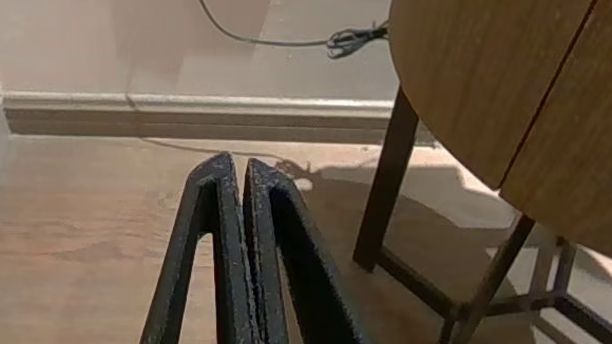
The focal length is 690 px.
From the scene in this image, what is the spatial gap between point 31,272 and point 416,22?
0.618m

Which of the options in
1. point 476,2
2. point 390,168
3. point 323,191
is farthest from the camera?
point 323,191

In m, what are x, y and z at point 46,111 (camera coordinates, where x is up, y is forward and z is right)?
(0.090, 0.962, -0.378)

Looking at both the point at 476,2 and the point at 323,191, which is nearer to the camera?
the point at 476,2

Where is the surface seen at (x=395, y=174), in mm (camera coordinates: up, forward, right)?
(-3, 759, 90)

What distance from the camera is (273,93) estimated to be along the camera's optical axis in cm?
96.8

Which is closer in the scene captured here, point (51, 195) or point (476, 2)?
point (476, 2)

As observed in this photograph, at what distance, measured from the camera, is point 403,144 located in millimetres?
724

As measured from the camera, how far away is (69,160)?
38.11 inches

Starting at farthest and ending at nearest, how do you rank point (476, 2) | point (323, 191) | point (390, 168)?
point (323, 191) > point (390, 168) > point (476, 2)

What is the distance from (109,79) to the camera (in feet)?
3.054

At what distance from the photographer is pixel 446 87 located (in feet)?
1.429

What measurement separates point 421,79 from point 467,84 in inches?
1.82

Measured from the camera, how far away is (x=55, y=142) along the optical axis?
38.95 inches

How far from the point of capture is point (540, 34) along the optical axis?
36.2 cm

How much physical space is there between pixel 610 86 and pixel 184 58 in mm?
646

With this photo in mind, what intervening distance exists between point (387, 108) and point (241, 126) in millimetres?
206

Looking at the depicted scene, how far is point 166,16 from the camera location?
0.850 m

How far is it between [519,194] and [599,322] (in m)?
0.488

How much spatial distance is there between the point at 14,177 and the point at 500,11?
0.771m

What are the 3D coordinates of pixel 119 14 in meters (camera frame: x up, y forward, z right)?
(0.199, 0.845, -0.235)

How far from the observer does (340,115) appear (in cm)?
99.5
